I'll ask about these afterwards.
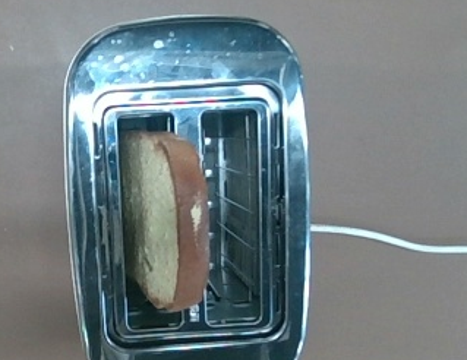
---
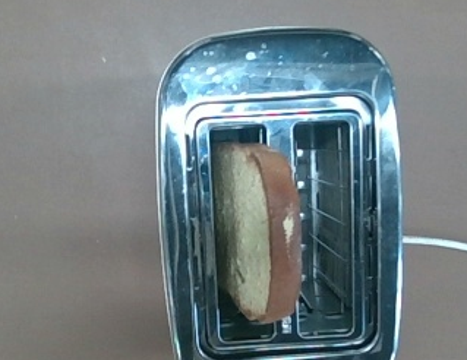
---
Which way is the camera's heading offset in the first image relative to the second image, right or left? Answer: right
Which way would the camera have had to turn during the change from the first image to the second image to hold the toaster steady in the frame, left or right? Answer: right
